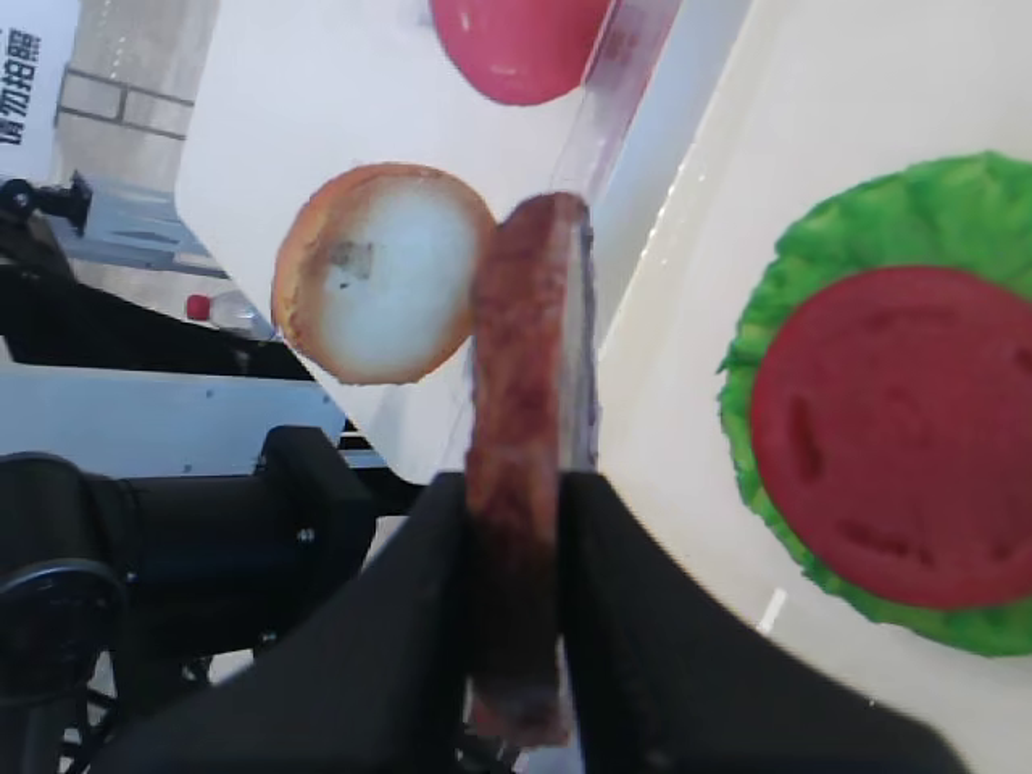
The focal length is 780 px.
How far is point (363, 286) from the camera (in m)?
0.301
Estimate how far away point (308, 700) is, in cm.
6.2
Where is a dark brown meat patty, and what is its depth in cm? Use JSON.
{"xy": [520, 402], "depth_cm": 10.0}
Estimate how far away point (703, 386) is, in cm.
26.8
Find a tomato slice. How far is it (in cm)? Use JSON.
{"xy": [895, 437], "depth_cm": 19.2}
